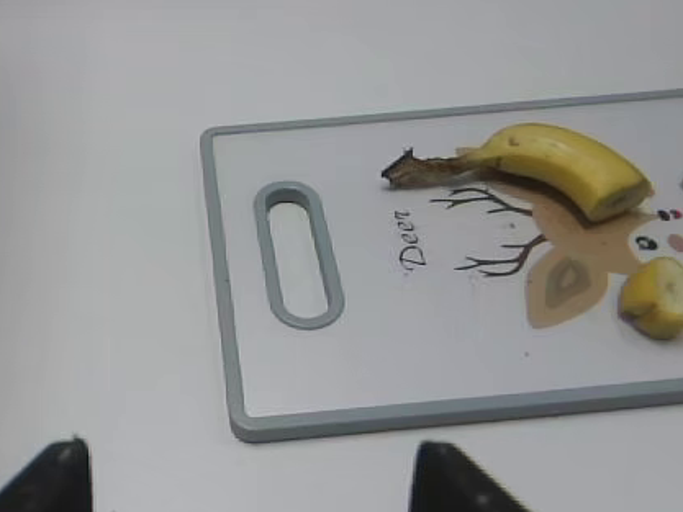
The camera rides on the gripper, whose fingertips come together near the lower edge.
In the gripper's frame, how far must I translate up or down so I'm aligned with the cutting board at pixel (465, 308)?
86mm down
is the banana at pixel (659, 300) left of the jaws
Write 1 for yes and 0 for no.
0
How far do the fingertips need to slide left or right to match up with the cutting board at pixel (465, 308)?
117mm to the right
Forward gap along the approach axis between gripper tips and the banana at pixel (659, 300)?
About 272mm
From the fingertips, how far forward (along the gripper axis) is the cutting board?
About 292mm
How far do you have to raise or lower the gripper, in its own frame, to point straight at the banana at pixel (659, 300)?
73mm down
